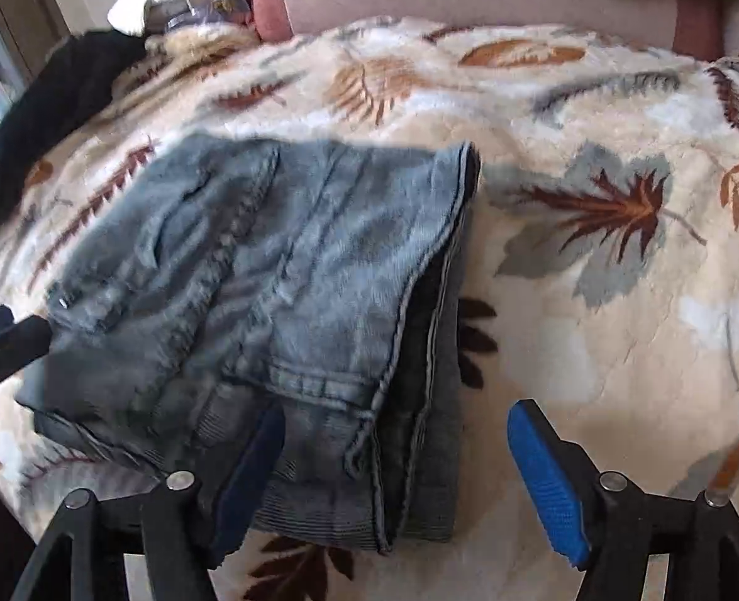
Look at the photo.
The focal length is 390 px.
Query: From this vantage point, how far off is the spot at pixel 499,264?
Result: 7.6 in
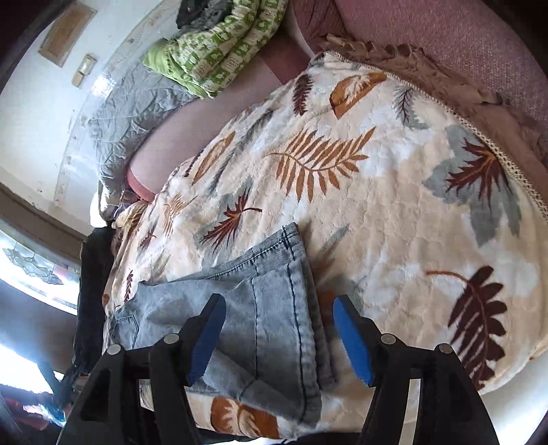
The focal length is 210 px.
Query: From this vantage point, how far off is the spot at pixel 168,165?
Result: 25.3 in
